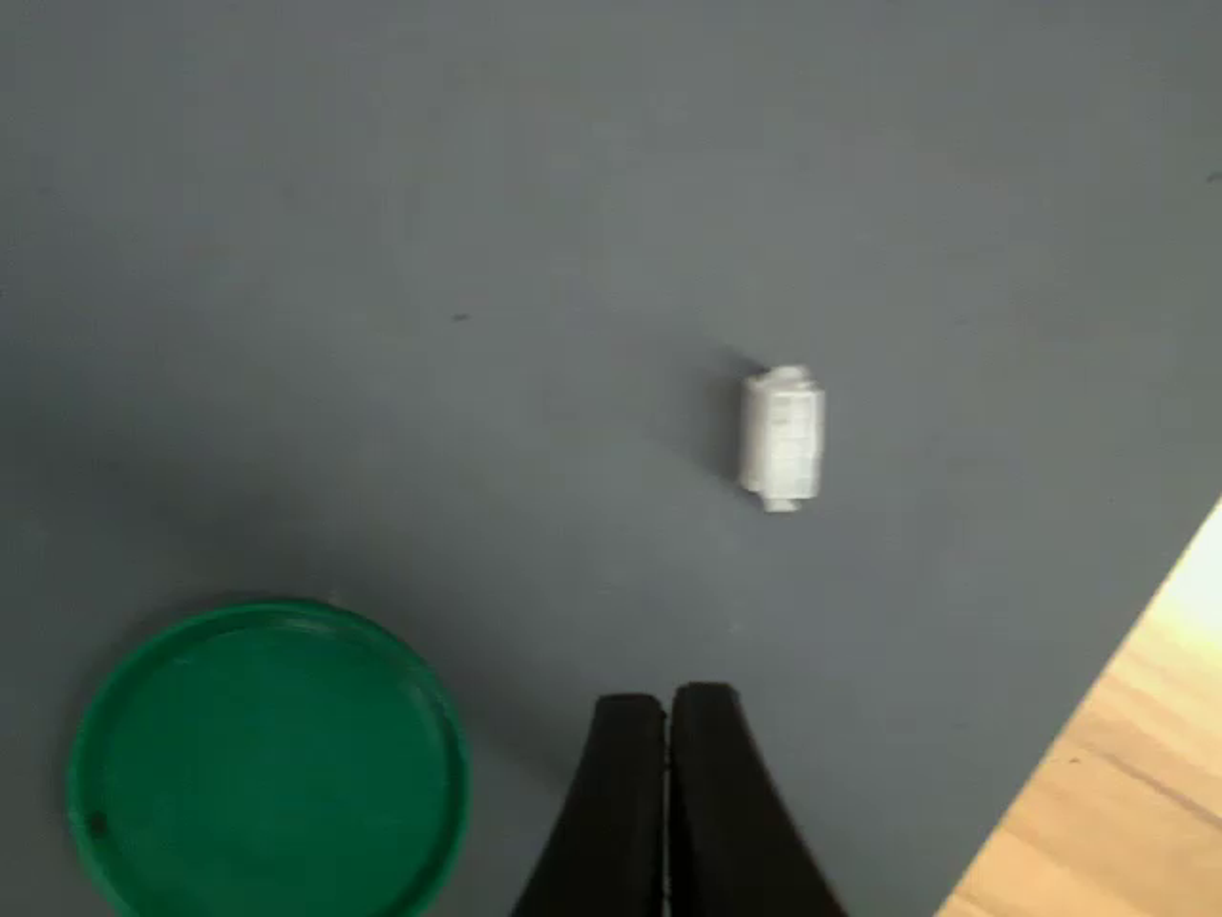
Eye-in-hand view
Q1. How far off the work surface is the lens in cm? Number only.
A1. 25.8

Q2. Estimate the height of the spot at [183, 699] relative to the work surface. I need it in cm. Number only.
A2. 0.0

